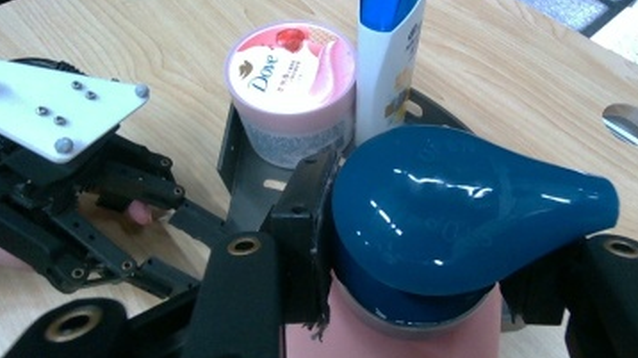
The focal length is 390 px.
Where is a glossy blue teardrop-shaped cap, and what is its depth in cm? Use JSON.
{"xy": [455, 209], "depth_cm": 6.9}
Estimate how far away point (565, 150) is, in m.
0.337
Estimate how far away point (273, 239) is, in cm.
7.4
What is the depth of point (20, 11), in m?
0.404
